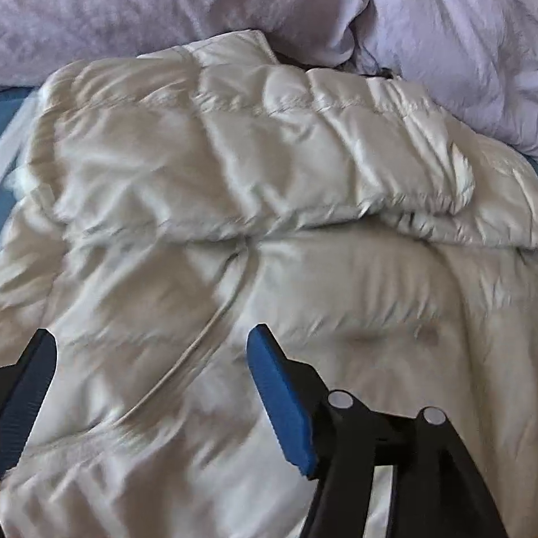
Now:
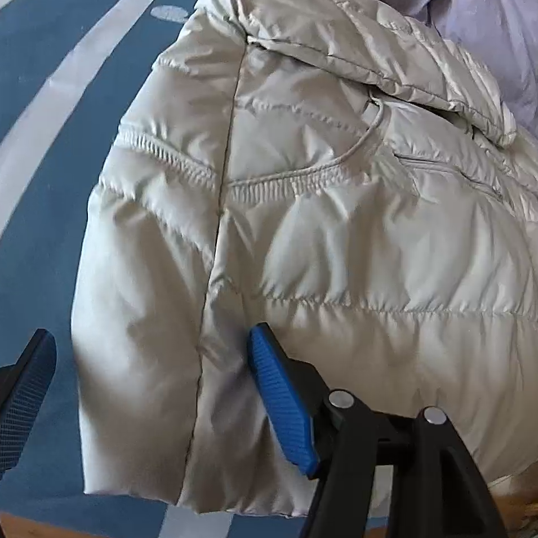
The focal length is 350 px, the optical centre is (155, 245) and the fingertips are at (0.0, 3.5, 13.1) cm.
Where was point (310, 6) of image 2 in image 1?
[138, 152]
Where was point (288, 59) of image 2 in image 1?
[115, 245]
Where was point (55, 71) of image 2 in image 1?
out of view
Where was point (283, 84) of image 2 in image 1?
[93, 299]
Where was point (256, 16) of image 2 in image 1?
[64, 204]
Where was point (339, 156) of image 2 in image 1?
[132, 408]
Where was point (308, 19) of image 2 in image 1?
[127, 183]
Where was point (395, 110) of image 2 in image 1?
[266, 261]
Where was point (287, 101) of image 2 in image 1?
[89, 330]
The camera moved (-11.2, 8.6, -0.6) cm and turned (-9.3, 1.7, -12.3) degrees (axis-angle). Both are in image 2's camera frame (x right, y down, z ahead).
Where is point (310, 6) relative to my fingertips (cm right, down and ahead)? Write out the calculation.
Match in image 1: (138, 152)
Lens distortion: too large to triangulate
Estimated depth ≈ 19.7 cm
Right of the camera ≈ 11.6 cm
Down from the camera ≈ -17.9 cm
From the fingertips = (right, down, depth) - fingertips = (11.6, -17.9, 19.7) - (0.0, 3.5, 13.1) = (11.6, -21.4, 6.6) cm
Between the fingers? no
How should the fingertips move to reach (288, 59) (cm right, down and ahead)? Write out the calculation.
Match in image 1: (115, 245)
Lens distortion: too large to triangulate
Estimated depth ≈ 18.7 cm
Right of the camera ≈ 8.4 cm
Down from the camera ≈ -11.7 cm
From the fingertips = (right, down, depth) - fingertips = (8.4, -11.7, 18.7) - (0.0, 3.5, 13.1) = (8.4, -15.2, 5.6) cm
Between the fingers? no
